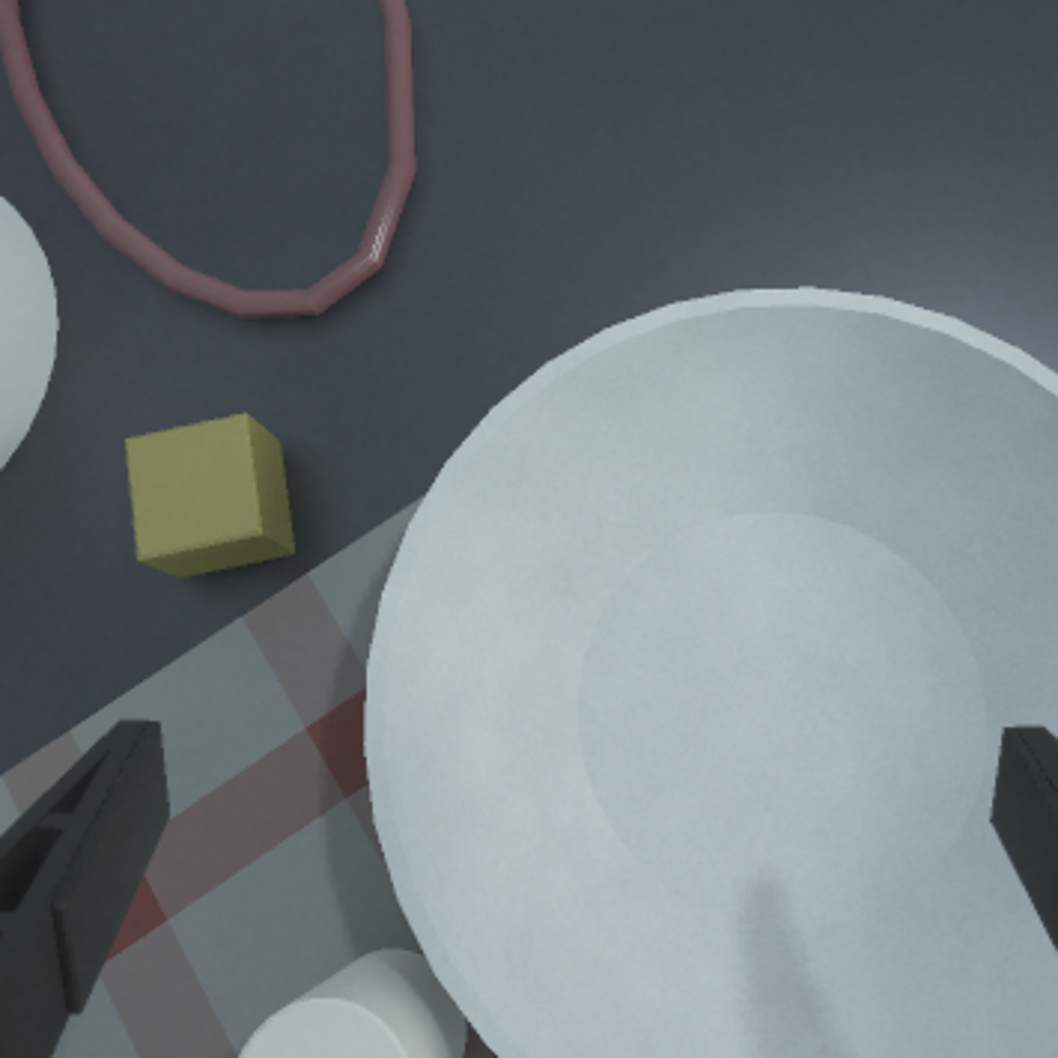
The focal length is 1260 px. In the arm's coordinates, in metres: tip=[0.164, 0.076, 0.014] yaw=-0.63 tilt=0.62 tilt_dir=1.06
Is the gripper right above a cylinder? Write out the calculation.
Cylinder: pixel (356, 1041)
Where the gripper would land if it went straight down: (607, 767)
Error right in the picture ≈ -0.033 m
Error up in the picture ≈ -0.036 m
Picture right, in the arm's axes = (cos(yaw), sin(yaw)) = (cos(-0.63), sin(-0.63)) = (0.808, -0.589)
Picture up, in the arm's axes = (-sin(yaw), cos(yaw)) = (0.589, 0.808)
Move = error right × picture right + error up × picture up = -0.033 × (0.808, -0.589) + (-0.036) × (0.589, 0.808) = (-0.048, -0.010) m
Goal = tip + move = (0.164, 0.076) + (-0.048, -0.010) = (0.116, 0.066) m
Distance to move = √((-0.048)² + (-0.010)²) = 0.049 m
Lined up (within 0.02 m)? 0.049 ≥ 0.02, so no
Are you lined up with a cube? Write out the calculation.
Cube: pixel (210, 496)
Where the gripper would land if it went straight down: (607, 767)
Error right in the picture ≈ -0.071 m
Error up in the picture ≈ 0.046 m
Picture right, in the arm's axes = (cos(yaw), sin(yaw)) = (cos(-0.63), sin(-0.63)) = (0.808, -0.589)
Picture up, in the arm's axes = (-sin(yaw), cos(yaw)) = (0.589, 0.808)
Move = error right × picture right + error up × picture up = -0.071 × (0.808, -0.589) + 0.046 × (0.589, 0.808) = (-0.030, 0.079) m
Goal = tip + move = (0.164, 0.076) + (-0.030, 0.079) = (0.134, 0.155) m
Distance to move = √((-0.030)² + 0.079²) = 0.085 m
Lined up (within 0.02 m)? 0.085 ≥ 0.02, so no
